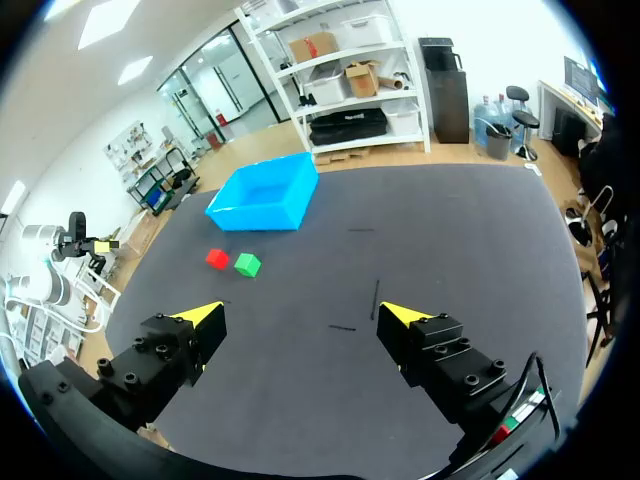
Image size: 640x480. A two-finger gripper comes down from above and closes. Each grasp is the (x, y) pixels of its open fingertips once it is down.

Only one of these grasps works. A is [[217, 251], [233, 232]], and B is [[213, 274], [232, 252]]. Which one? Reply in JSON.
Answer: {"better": "B", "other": "misses"}

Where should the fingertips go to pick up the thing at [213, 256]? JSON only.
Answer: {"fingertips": [[208, 276], [231, 246]]}

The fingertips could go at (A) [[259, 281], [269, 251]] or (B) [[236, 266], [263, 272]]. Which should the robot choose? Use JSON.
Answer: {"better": "B", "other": "misses"}

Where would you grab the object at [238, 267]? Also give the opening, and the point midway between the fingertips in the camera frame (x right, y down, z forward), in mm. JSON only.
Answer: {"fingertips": [[246, 282], [256, 253]], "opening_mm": 61, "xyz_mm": [-104, 63, 372]}

